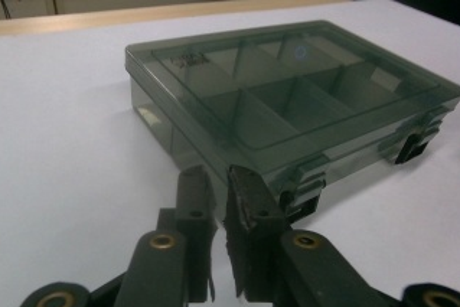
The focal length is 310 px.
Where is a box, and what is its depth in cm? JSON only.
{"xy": [289, 101], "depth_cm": 21.2}
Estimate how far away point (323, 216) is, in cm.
18.1
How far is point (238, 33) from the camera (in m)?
0.245
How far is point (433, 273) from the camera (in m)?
0.162
